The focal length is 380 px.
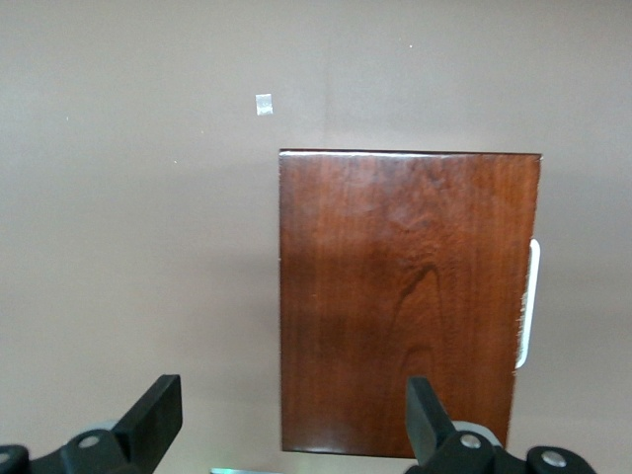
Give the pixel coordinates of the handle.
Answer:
[531,301]

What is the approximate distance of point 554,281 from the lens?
0.598 m

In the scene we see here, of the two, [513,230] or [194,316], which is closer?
[513,230]

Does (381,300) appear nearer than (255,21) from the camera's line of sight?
Yes

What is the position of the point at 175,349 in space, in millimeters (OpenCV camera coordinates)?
(-248, 186, 656)

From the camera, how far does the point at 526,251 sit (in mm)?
383

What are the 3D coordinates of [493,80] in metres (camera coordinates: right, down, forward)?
(0.252, -0.233, 0.550)

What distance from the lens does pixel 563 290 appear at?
0.600 m

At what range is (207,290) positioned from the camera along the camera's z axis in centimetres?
63.4

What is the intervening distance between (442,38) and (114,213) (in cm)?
57.2

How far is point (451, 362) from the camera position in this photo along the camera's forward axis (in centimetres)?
41.0

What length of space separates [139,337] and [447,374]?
0.511 meters

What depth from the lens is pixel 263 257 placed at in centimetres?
61.8

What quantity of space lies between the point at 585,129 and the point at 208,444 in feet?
2.638

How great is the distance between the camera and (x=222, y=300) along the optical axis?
0.635 meters

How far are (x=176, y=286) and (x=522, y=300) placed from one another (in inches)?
20.07

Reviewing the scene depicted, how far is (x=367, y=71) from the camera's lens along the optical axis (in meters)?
0.558
